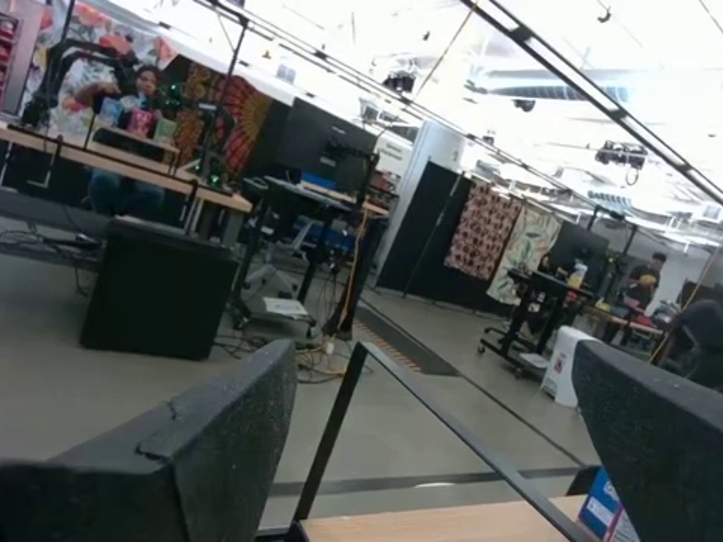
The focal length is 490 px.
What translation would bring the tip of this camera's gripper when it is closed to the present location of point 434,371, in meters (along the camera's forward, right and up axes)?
(3.257, 0.495, -0.678)

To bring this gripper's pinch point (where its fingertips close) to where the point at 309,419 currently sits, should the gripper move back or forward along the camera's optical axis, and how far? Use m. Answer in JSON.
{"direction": "forward", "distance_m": 2.188}

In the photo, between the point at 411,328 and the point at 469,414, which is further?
the point at 411,328

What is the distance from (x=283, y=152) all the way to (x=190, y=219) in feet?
1.904

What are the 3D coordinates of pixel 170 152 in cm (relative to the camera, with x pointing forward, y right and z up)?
(249.8, -94.7, 58.9)

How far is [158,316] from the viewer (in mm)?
2344

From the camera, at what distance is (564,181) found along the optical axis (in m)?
4.896

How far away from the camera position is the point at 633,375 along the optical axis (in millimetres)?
83

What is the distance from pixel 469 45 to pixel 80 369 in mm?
4197

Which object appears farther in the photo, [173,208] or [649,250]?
[649,250]

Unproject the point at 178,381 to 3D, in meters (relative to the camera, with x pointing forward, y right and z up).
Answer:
(2.237, -0.819, -0.499)

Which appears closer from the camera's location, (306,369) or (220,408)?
(220,408)

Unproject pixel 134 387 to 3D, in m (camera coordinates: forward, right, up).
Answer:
(2.094, -0.947, -0.491)

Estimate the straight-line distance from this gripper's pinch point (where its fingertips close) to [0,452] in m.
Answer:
1.884

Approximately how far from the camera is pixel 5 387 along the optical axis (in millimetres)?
1832

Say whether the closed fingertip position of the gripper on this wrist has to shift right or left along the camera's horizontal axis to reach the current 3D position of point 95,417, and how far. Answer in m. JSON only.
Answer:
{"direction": "left", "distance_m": 0.983}

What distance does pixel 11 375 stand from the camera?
1913 mm

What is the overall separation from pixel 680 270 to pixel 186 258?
4224mm

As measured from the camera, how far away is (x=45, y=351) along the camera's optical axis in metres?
2.143

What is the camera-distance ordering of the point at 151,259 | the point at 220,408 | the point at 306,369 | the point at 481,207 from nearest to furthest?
the point at 220,408
the point at 151,259
the point at 306,369
the point at 481,207

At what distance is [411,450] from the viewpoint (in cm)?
218.9

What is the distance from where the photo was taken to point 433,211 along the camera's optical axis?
15.675 ft

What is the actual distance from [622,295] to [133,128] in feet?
13.825

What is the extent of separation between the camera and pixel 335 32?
4.508 meters

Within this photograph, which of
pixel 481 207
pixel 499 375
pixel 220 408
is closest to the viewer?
pixel 220 408

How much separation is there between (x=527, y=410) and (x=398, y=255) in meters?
2.103

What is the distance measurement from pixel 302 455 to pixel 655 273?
3894 mm
